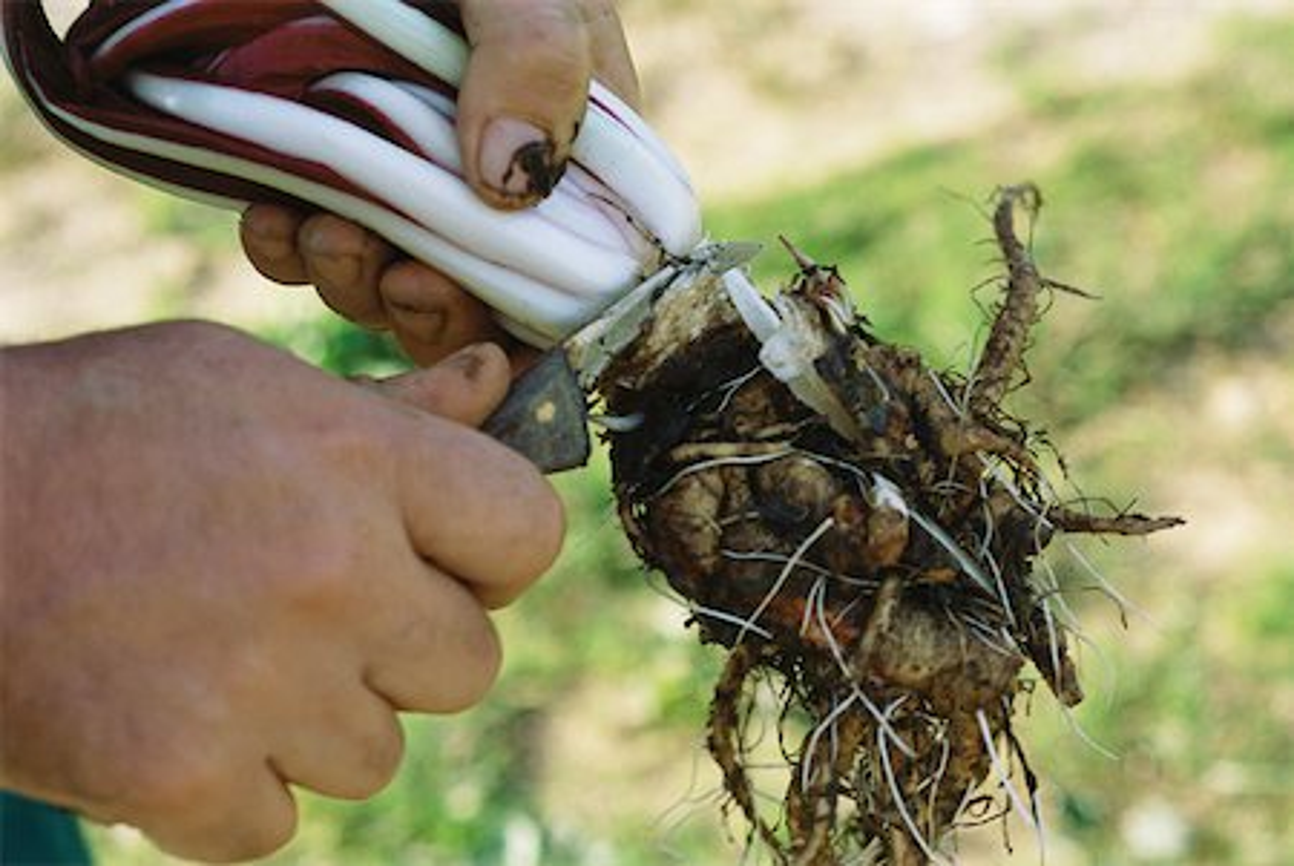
Input: I'm curious how wide the root at (858, 559) is.
Output: 10.1 cm.
Input: For this image, determine the depth of the root at (858, 559).
Output: 57.3 cm.
